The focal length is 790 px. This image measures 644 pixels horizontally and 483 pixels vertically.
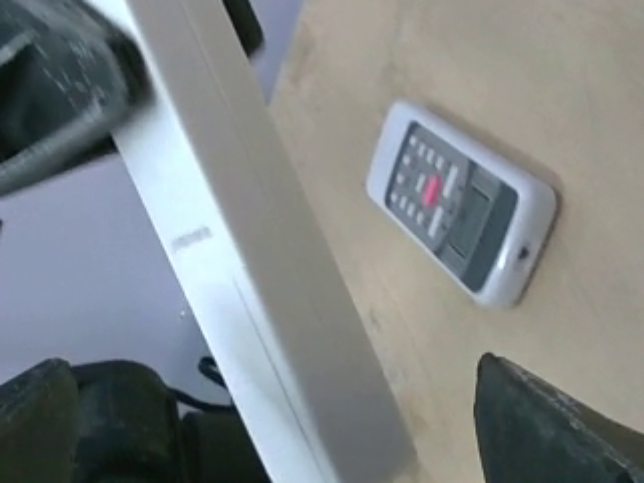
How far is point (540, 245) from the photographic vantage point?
31.0 cm

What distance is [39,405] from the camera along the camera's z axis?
0.402 ft

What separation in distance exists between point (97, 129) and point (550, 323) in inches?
8.07

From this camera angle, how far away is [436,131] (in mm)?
366

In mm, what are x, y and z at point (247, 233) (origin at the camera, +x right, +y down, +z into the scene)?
(-14, -1, 144)

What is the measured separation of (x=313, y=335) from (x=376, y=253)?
0.291 m

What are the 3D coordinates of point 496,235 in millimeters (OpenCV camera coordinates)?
(68, -2, 313)

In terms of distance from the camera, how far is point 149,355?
77.8cm

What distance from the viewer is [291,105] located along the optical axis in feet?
1.919

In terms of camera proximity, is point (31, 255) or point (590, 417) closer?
point (590, 417)

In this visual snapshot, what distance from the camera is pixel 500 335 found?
328 mm

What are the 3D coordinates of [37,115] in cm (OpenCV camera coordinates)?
(-6.4, -2.9, 17.6)

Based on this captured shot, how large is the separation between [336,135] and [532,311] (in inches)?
8.89

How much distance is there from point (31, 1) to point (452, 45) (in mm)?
274

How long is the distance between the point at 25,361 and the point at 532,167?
57.4cm

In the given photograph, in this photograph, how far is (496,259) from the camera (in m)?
0.311

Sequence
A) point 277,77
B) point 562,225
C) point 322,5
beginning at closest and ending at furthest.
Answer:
point 562,225
point 322,5
point 277,77

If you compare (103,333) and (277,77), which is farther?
(103,333)

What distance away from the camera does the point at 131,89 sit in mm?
141

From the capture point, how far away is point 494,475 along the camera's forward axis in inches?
5.23

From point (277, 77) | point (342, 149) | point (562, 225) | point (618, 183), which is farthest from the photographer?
point (277, 77)

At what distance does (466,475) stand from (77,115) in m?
0.243
